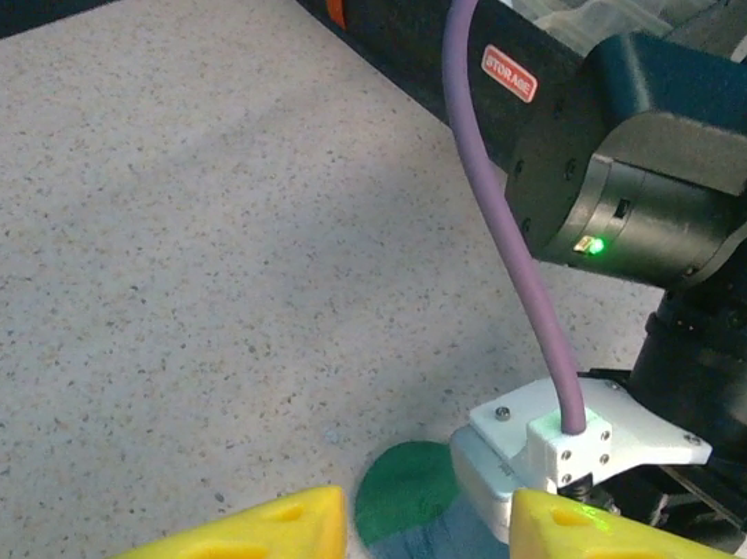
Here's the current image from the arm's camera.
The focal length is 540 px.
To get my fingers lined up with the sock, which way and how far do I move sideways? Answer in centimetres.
Right by 0.5 centimeters

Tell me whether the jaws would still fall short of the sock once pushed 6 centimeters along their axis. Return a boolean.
True

